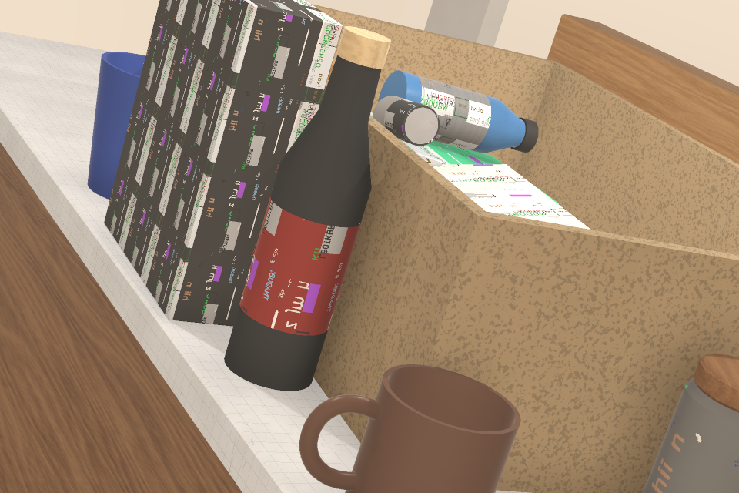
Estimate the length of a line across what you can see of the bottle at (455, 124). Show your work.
True size ≈ 5.0 cm
Endpoints: (450, 144), (466, 89)
Size in the image = √((466 − 450)² + (144 − 89)²) = 57 px
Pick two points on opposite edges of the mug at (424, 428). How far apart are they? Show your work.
True size ≈ 11.5 cm
Endpoints: (302, 428), (517, 428)
Size in the image = 517 − 302 = 215 px
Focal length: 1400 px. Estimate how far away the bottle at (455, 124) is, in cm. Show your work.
Depth = focal length × true size / size in the image = 1400 × 5.0 / 57 = 122.8 cm
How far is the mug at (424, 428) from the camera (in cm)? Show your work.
Depth = focal length × true size / size in the image = 1400 × 11.5 / 215 = 74.9 cm
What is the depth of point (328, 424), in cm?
87.2
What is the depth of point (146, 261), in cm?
100.4
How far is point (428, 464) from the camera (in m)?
0.731
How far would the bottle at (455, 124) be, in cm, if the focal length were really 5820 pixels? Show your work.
Depth = focal length × true size / size in the image = 5820 × 5.0 / 57 = 510.5 cm
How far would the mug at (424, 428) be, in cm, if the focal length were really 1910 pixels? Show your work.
Depth = focal length × true size / size in the image = 1910 × 11.5 / 215 = 102.2 cm
